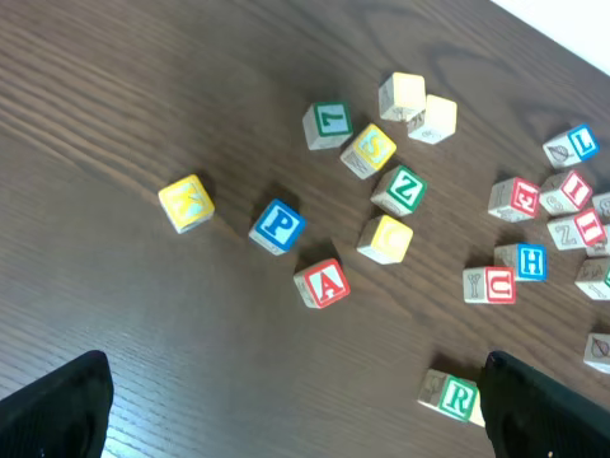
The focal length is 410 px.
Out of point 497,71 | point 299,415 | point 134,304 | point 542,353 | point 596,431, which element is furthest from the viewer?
point 497,71

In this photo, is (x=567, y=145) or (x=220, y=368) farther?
(x=567, y=145)

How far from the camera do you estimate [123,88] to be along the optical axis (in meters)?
0.32

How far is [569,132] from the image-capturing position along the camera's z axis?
1.345 feet

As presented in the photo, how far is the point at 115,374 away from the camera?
0.29 m

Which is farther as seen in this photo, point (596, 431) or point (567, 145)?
point (567, 145)

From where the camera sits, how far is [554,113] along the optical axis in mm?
448

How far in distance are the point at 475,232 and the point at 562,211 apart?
3.72 inches

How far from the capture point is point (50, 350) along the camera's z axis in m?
0.28

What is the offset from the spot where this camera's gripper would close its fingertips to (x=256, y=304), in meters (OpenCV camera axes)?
(-0.035, 0.026, 0.232)

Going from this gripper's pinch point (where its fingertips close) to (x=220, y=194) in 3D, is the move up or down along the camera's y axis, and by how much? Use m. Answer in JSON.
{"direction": "up", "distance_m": 0.062}

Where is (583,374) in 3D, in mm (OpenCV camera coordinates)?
(271, 142, 406)

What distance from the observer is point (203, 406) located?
0.999ft

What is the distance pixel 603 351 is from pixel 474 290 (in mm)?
148

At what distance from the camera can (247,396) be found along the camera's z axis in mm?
315

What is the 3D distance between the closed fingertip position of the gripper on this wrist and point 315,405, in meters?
0.26

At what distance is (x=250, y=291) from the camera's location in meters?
0.33

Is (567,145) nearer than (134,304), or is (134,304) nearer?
(134,304)

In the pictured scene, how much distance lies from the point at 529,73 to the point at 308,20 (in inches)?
9.77

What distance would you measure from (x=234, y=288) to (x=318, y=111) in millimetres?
157

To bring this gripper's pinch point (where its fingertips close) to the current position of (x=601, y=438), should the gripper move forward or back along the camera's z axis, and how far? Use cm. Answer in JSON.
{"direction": "back", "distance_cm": 3.4}

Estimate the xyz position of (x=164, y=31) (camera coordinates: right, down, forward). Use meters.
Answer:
(-0.118, -0.166, 0.341)

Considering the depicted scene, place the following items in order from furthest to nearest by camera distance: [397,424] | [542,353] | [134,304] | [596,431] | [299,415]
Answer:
[542,353] → [397,424] → [299,415] → [134,304] → [596,431]

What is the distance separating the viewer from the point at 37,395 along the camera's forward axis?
0.07 meters

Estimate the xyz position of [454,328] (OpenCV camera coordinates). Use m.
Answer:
(0.134, 0.090, 0.374)

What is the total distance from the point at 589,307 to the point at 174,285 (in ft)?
1.32

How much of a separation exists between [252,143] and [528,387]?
300 mm
